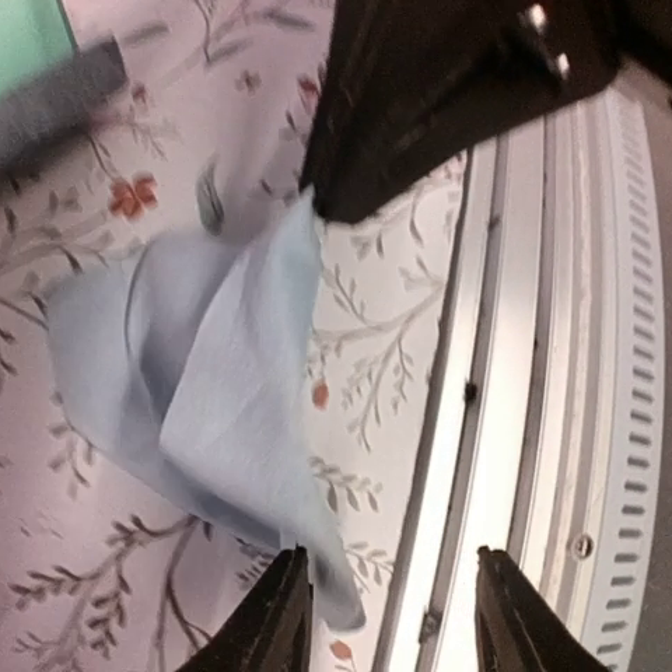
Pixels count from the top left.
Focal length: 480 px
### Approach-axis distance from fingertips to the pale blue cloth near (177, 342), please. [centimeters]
5.5 centimeters

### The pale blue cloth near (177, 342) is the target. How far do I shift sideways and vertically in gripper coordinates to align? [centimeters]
Left by 6.5 centimeters, then up by 2.7 centimeters

